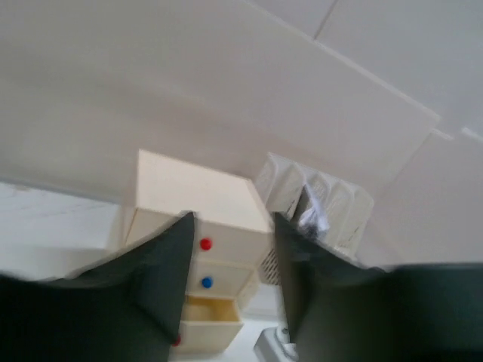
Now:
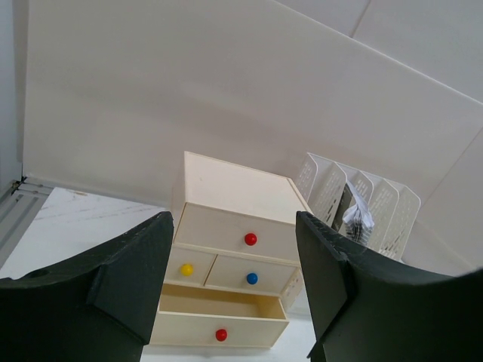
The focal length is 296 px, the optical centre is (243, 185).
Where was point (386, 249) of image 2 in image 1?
[341, 246]
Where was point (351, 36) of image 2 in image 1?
[315, 38]
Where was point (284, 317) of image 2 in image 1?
[239, 319]
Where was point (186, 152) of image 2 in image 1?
[140, 151]
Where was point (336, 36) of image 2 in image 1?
[299, 37]
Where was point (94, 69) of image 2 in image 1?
[38, 52]
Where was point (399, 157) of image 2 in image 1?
[355, 159]
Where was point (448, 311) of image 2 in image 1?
on the gripper
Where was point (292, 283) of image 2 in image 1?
[247, 285]
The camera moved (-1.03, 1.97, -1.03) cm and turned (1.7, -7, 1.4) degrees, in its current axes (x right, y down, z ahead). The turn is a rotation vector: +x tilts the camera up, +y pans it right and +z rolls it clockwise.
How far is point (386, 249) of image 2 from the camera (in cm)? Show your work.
Match in image 1: (341, 246)
Lens distortion: small
With the camera's turn undone = (341, 246) rotated by (-1.7, 7, -1.4) degrees = (386, 256)
Parallax in y = 256 − 249 = 7 px, too small to triangulate
Estimated depth ≈ 77.4 cm
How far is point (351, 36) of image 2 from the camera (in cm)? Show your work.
Match in image 1: (315, 38)
Lens distortion: small
With the camera's turn undone = (315, 38) rotated by (-1.7, 7, -1.4) degrees = (350, 41)
Parallax in y = 41 − 36 = 5 px, too small to triangulate
Estimated depth ≈ 68.1 cm
